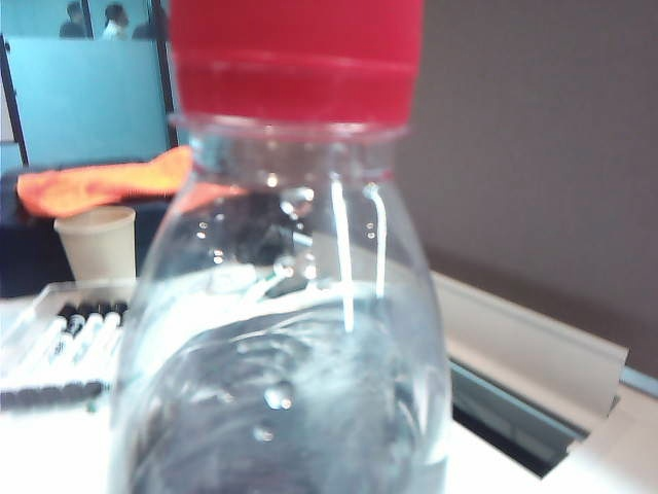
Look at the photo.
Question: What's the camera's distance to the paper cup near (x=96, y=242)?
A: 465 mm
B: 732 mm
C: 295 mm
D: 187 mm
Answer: A

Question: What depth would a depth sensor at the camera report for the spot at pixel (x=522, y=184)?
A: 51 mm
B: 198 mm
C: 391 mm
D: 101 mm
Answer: C

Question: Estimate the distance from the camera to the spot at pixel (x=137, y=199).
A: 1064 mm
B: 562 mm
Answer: B

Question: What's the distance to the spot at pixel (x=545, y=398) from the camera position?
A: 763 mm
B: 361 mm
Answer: B

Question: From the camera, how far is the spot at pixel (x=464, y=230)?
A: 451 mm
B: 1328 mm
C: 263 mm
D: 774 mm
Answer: A

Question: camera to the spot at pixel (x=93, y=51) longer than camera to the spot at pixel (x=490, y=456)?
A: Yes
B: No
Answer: A

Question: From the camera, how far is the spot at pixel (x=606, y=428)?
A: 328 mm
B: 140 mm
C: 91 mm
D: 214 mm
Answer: A

